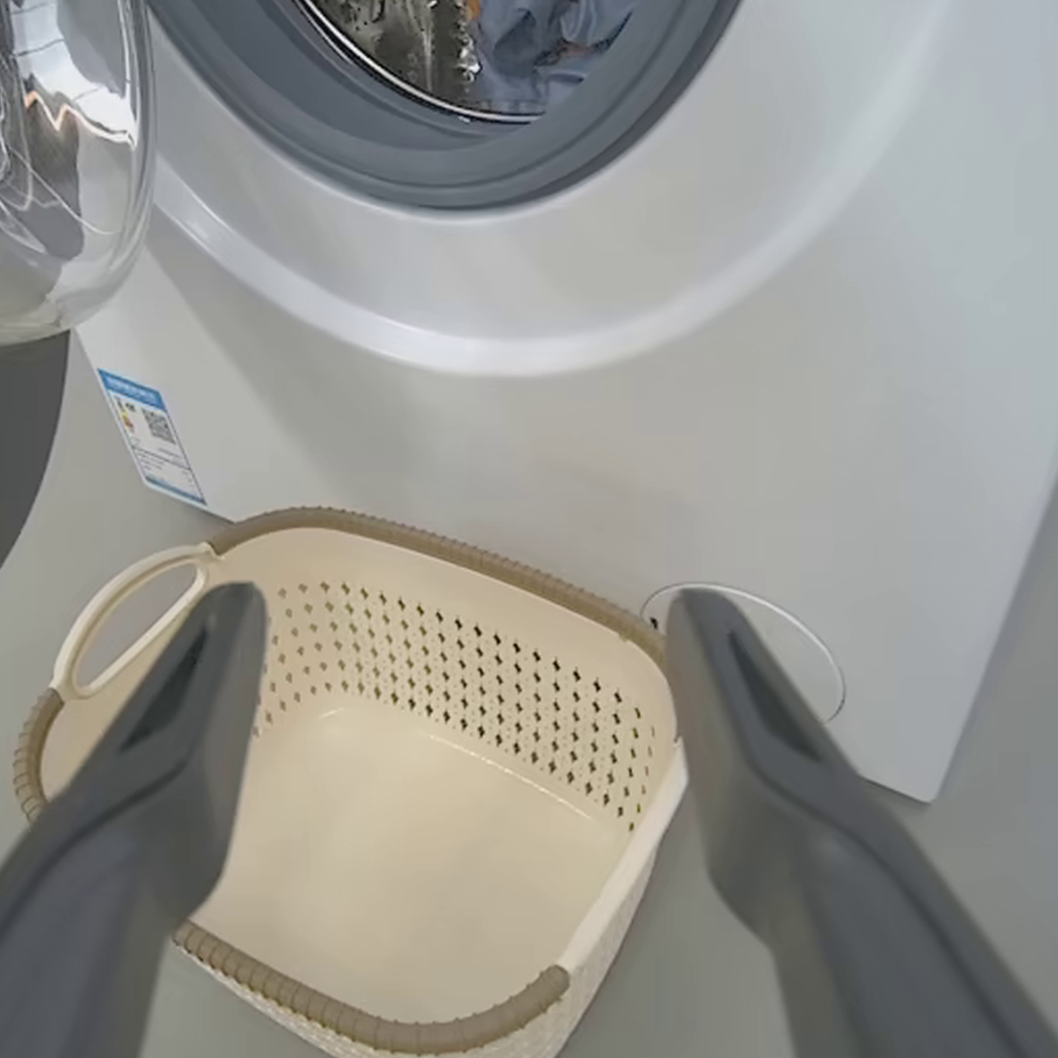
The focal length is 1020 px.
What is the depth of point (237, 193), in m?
0.523
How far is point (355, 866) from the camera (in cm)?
52.6
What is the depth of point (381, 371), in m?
0.519
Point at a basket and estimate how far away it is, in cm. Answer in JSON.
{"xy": [466, 754], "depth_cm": 56.9}
